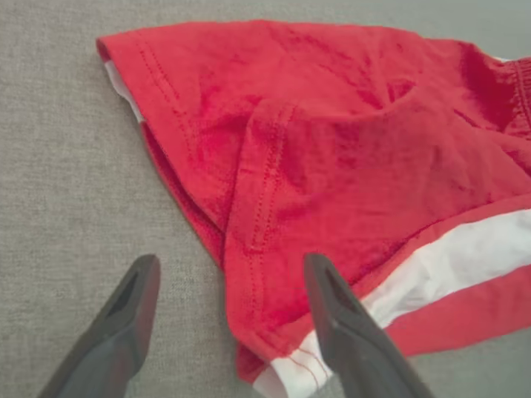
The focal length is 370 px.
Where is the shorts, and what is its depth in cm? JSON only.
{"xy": [358, 162], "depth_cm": 16.6}
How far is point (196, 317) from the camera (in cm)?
14.7
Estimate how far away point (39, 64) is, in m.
0.163
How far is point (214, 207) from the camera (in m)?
0.158
